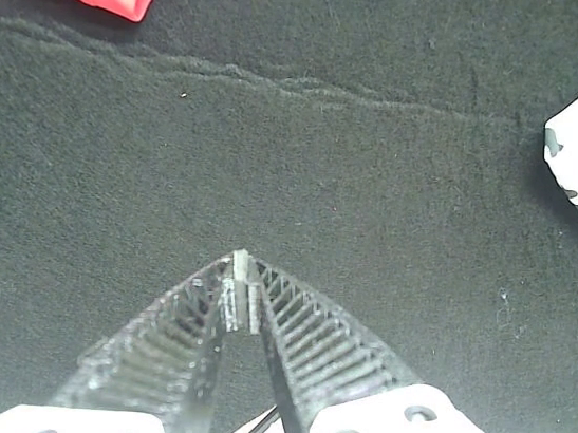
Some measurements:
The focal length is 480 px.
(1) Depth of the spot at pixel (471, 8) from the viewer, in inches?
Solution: 10.1 in.
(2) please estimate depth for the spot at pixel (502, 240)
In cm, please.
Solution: 26.9 cm.
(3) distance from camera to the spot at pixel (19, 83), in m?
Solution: 0.289 m.
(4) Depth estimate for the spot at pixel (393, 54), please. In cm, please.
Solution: 26.4 cm.
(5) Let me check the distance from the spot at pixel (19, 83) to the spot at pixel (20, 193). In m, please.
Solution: 0.067 m.
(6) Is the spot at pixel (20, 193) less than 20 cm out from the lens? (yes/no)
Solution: No.
